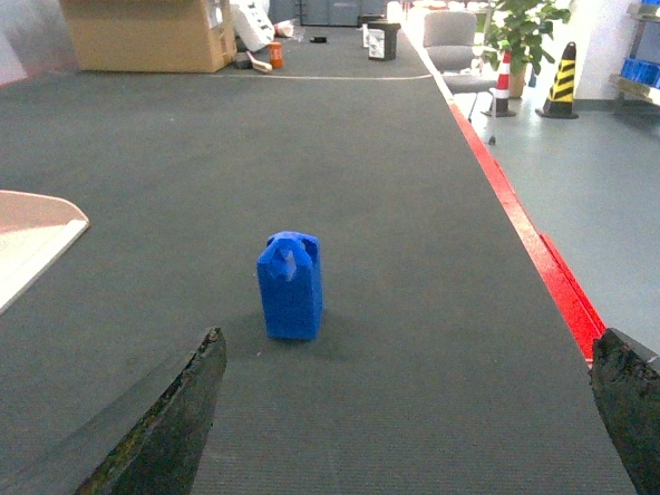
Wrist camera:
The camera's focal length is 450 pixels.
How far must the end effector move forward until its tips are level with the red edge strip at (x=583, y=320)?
Roughly 10.1 in
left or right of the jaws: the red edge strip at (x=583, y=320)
Right
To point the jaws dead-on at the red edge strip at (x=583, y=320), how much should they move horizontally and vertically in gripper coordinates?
7.7 in right, then 8.1 in down
